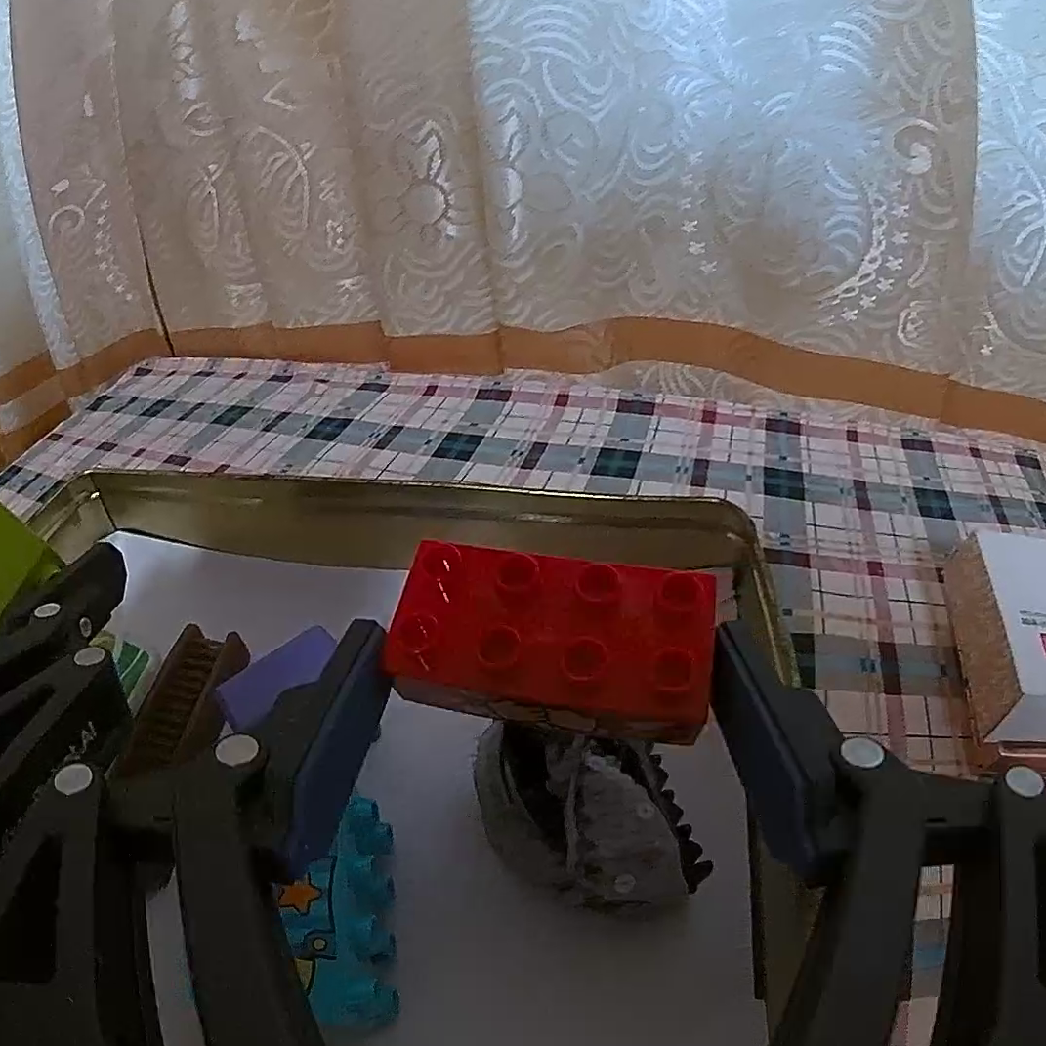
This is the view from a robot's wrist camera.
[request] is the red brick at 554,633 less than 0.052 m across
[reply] Yes
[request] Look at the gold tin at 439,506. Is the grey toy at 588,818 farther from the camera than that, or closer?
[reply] Closer
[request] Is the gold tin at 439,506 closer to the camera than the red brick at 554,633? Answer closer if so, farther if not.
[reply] Farther
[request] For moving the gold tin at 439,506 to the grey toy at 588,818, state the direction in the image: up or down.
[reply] Down
